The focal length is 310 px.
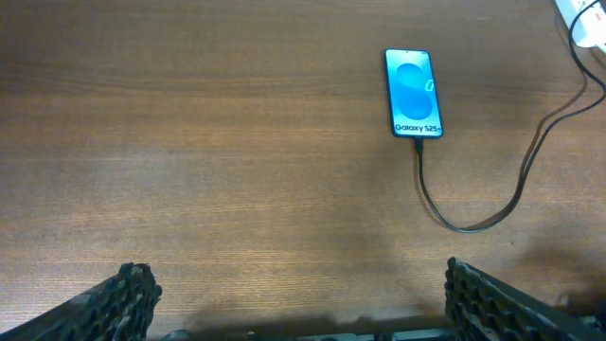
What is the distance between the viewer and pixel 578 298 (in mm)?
395

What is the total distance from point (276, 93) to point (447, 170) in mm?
273

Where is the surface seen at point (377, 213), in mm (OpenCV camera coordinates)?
(97, 56, 407)

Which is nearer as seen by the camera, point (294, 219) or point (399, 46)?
point (294, 219)

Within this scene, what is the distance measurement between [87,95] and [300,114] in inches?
11.73

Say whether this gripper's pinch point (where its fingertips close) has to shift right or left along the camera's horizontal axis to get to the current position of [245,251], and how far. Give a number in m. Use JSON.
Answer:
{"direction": "left", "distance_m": 0.070}

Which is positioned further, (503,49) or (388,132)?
(503,49)

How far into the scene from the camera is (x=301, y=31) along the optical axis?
1.645 ft

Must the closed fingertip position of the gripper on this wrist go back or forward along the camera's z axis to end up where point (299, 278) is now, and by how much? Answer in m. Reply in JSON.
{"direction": "forward", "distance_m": 0.274}

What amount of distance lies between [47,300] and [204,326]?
0.570ft

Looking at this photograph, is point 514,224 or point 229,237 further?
point 514,224

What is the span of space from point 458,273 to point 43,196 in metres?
0.460

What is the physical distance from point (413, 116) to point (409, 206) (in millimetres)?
138

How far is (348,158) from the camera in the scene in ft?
1.413

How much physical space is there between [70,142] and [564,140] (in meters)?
0.721

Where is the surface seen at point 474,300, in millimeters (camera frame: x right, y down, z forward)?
(46, 34, 81)

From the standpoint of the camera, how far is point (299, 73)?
47.2 cm

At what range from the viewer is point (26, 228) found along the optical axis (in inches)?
14.07

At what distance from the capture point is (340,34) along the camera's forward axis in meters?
0.507

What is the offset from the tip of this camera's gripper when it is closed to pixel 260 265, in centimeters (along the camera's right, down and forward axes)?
(-5.1, 8.0, 27.5)

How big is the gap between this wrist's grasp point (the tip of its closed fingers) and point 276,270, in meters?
0.289

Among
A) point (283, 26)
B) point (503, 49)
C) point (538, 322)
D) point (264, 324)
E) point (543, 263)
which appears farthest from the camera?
point (503, 49)

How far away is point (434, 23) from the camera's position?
1.766ft

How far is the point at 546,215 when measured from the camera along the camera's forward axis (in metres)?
0.431

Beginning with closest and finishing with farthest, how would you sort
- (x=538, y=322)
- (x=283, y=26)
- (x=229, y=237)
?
1. (x=538, y=322)
2. (x=229, y=237)
3. (x=283, y=26)

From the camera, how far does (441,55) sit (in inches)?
20.25

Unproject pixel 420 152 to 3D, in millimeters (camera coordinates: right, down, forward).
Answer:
(169, -28, 442)
